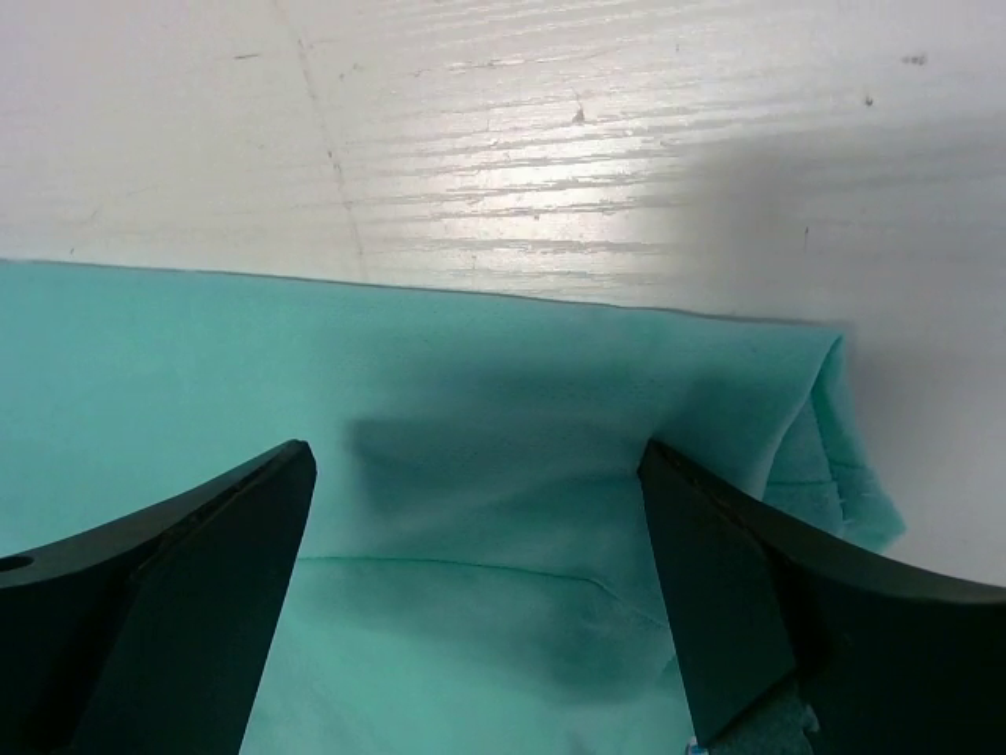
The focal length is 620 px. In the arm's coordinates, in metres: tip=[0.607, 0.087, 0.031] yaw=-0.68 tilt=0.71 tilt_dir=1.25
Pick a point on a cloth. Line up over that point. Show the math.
Cloth: pixel (473, 609)
Where the gripper would land: (486, 446)
Gap right in the image ≈ -0.004 m
Gap up in the image ≈ -0.048 m
Image right, in the arm's axes = (cos(yaw), sin(yaw)) = (cos(-0.68), sin(-0.68)) = (0.778, -0.629)
Image up, in the arm's axes = (-sin(yaw), cos(yaw)) = (0.629, 0.778)
Move = gap right · image right + gap up · image up = -0.004 · (0.778, -0.629) + (-0.048) · (0.629, 0.778) = (-0.033, -0.035) m
New position = tip + move = (0.607, 0.087) + (-0.033, -0.035) = (0.574, 0.052) m
Length of the move = √((-0.033)² + (-0.035)²) = 0.048 m
Lined up before the move (within 0.02 m)? 0.048 ≥ 0.02, so no
